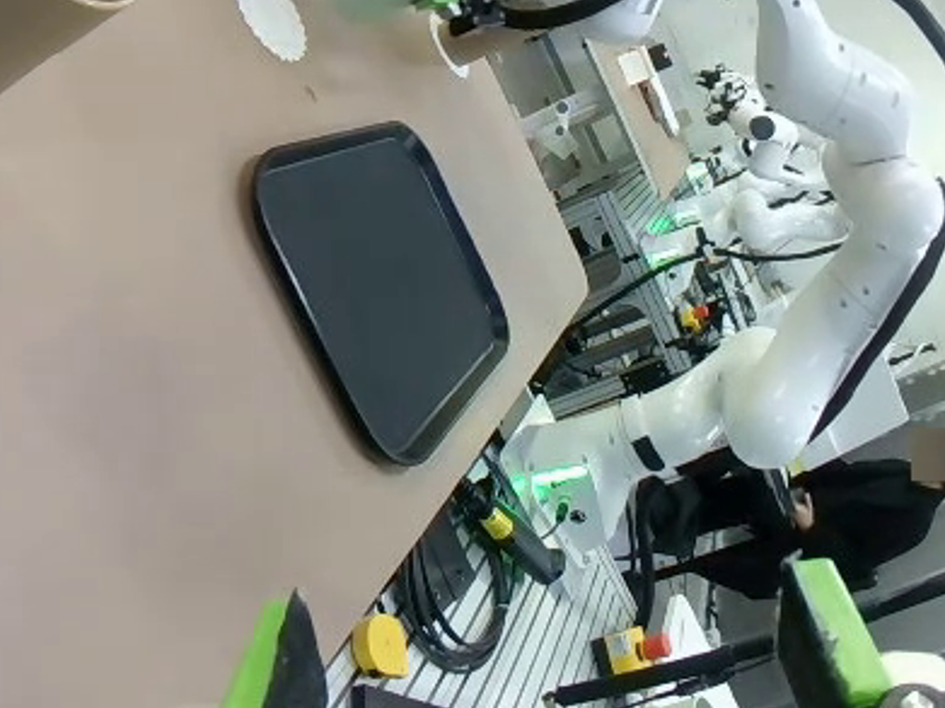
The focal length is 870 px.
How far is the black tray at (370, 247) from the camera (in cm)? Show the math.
Physical span ≈ 26.3 cm
Opposite edges: (317, 138), (453, 418)
Span in pixels = sqrt((453 - 317)^2 + (418 - 138)^2) = 311 px
Distance = focal length * physical span / span in pixels = 870 * 26.3 / 311 = 73.6 cm
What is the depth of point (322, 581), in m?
0.51
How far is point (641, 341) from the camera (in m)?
2.92
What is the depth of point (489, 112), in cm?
118.5
